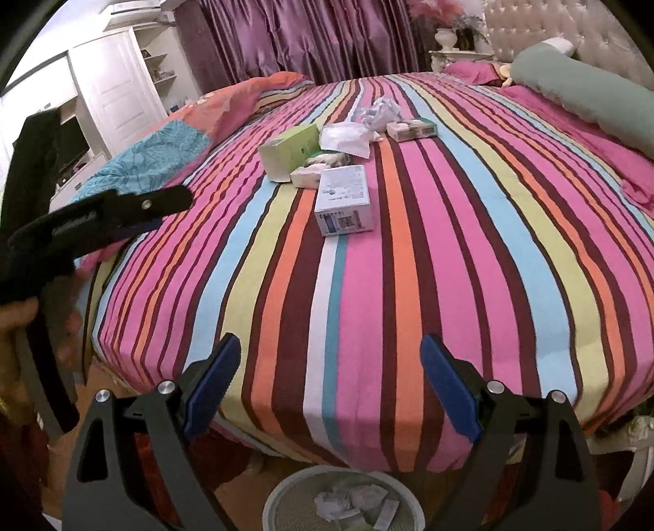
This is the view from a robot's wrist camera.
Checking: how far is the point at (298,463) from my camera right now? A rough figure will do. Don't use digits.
forty-nine centimetres
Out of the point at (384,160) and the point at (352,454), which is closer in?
the point at (352,454)
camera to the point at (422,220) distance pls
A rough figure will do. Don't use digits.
twenty-one centimetres
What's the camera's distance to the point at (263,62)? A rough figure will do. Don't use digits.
two hundred eight centimetres
